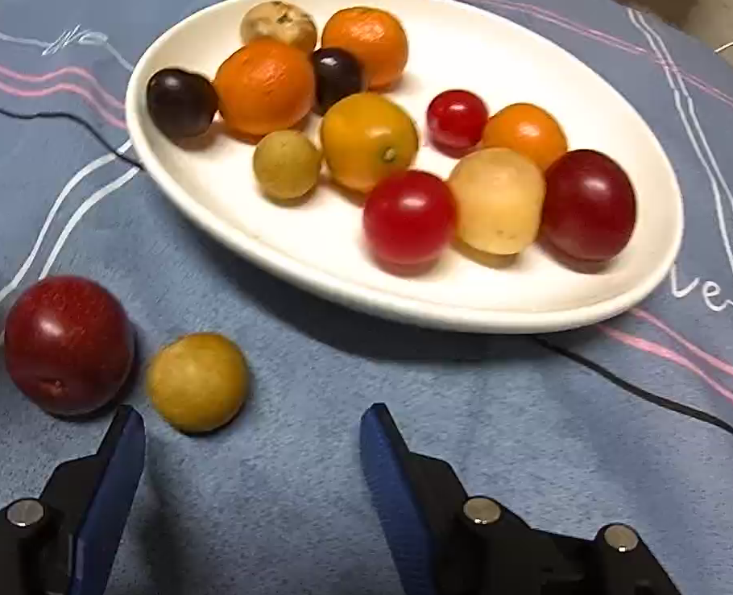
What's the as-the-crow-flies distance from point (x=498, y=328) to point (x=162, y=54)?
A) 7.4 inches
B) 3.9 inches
A
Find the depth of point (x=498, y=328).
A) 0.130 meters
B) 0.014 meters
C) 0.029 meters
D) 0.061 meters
A
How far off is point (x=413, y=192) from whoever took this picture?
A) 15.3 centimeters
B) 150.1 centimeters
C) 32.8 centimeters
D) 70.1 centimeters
A
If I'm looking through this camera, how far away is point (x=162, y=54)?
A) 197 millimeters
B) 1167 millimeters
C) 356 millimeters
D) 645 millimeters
A
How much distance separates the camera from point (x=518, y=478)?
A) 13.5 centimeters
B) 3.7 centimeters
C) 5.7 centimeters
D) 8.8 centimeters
A
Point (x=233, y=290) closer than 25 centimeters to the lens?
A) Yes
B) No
A
